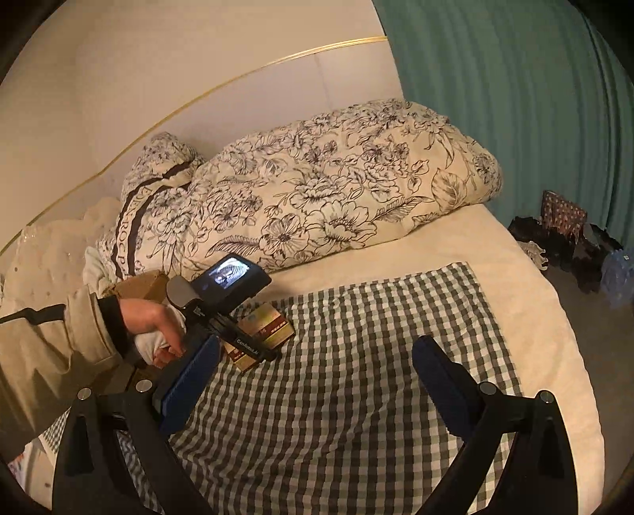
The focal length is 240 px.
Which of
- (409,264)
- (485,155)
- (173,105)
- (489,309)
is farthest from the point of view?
(173,105)

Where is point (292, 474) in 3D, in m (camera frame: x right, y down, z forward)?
(-0.026, 0.231, 0.198)

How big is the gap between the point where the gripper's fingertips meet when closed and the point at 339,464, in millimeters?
190

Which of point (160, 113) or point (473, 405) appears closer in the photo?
point (473, 405)

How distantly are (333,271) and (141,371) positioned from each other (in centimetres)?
37.0

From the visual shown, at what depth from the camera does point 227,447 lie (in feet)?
0.78

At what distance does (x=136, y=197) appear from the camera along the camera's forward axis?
586 mm

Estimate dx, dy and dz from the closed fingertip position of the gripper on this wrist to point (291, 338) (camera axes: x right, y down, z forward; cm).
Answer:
(-4.1, 7.7, 24.3)

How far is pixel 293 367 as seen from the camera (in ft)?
1.08

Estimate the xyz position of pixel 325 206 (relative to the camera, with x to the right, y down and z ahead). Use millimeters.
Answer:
(17, -118, 473)

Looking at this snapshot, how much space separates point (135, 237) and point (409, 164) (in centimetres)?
71.9

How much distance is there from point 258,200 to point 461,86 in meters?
1.09

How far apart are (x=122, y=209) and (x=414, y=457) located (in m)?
0.90

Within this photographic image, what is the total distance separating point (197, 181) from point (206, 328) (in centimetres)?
50.2

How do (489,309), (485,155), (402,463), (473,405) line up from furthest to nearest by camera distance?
(485,155) > (489,309) > (402,463) > (473,405)

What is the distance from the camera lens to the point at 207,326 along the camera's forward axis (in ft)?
0.85

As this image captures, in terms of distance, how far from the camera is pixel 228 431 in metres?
0.26

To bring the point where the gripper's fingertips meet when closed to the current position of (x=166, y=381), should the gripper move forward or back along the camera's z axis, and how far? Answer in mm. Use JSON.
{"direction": "back", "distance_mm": 58}

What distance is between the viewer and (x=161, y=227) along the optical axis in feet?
1.74

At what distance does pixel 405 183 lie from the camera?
0.47m

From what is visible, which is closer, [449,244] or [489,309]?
[489,309]

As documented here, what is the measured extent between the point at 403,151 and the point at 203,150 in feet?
3.55

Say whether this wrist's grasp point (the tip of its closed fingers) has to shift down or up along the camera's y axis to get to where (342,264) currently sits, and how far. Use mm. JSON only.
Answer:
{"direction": "up", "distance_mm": 40}

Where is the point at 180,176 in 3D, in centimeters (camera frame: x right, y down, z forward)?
(-49.9, -33.2, 75.6)

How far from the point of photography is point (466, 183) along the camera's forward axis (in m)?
0.44

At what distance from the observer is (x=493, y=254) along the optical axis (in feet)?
1.16

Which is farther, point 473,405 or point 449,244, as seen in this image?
point 449,244
